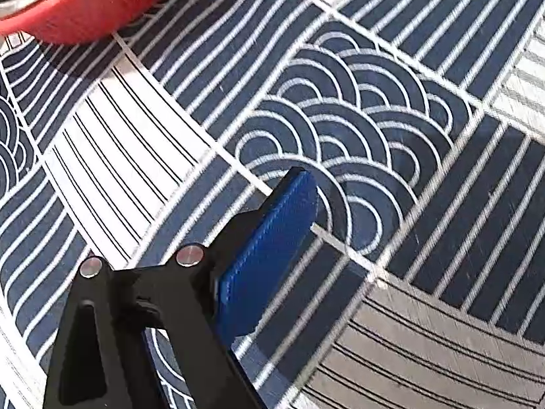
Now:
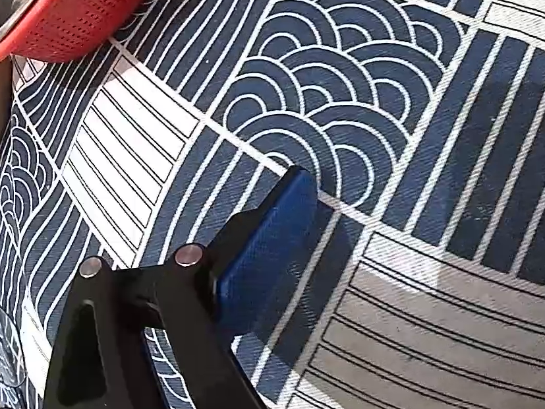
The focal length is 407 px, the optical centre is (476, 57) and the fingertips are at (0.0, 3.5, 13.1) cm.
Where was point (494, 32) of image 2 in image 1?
[498, 119]
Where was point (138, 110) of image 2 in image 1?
[140, 118]
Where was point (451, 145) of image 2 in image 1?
[453, 212]
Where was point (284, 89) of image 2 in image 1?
[301, 135]
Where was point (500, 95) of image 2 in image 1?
[498, 176]
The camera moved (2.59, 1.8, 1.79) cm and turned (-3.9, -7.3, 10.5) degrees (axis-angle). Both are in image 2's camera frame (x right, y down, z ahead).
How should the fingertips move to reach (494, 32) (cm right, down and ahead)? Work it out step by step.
Match in image 1: (498, 119)
Lens distortion: small
With the camera's turn undone = (498, 119) rotated by (3.9, 7.3, -10.5) degrees = (559, 82)
Disparity in x = 559 − 494 = 65 px
Pixels from centre = 559 − 476 = 83 px
Depth = (focal length × move right − pixels from centre × move ahead) ÷ disparity = (407 × 2.59 − 83 × 1.79) ÷ 65 = (1054.13 − 148.57) ÷ 65 = 905.56 ÷ 65 = 13.9 cm
Right of the camera = (x − centre x) × depth ÷ focal length = (494 − 476) × 13.9 ÷ 407 = 0.6 cm
Down from the camera = (y − centre y) × depth ÷ focal length = (32 − 57) × 13.9 ÷ 407 = -0.9 cm
From the fingertips = (right, down, depth) − fingertips = (0.6, -0.9, 13.9) − (0.0, 3.5, 13.1) = (0.6, -4.4, 0.8) cm
Between the fingers? no
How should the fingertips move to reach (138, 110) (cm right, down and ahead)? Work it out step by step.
Match in image 1: (140, 118)
Lens distortion: too large to triangulate
Depth by eye ≈ 12.6 cm
Right of the camera ≈ -14.3 cm
Down from the camera ≈ 2.2 cm
From the fingertips = (right, down, depth) − fingertips = (-14.3, 2.2, 12.6) − (0.0, 3.5, 13.1) = (-14.3, -1.3, -0.5) cm
Between the fingers? no
